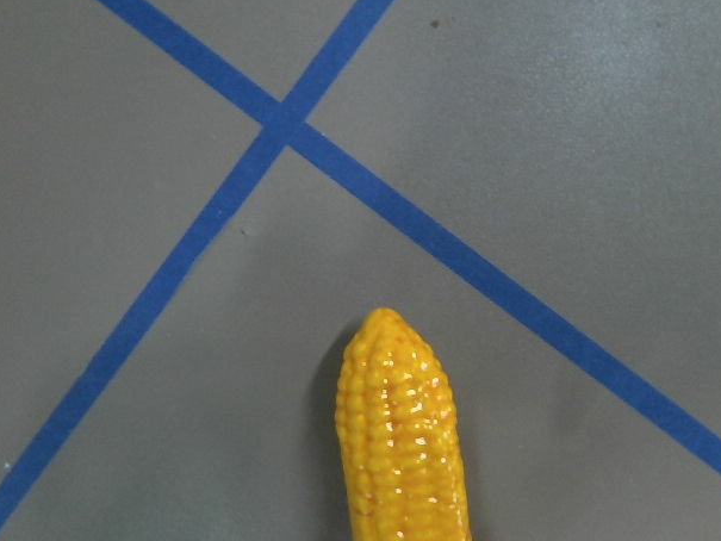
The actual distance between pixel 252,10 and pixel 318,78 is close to 0.032 metres.
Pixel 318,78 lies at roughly 0.186 metres from the camera.
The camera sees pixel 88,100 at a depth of 0.189 metres.
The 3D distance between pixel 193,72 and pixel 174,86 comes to 0.008 metres.
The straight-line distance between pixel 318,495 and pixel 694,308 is 0.146 metres.
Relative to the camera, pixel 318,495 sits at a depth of 0.197 metres.
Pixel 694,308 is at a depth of 0.188 metres.
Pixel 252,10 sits 0.185 metres from the camera.
